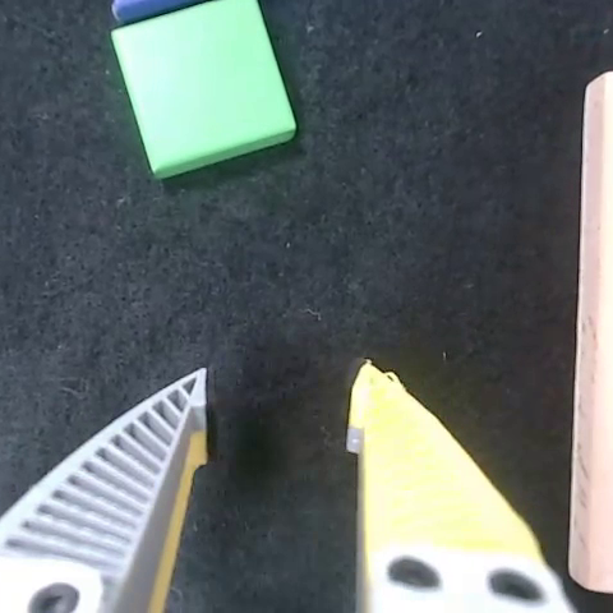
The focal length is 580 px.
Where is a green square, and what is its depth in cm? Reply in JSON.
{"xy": [198, 64], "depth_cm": 14.8}
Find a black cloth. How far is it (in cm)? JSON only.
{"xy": [36, 284], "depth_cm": 15.8}
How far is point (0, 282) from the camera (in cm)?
15.8
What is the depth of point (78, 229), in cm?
15.8
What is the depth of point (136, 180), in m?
0.159
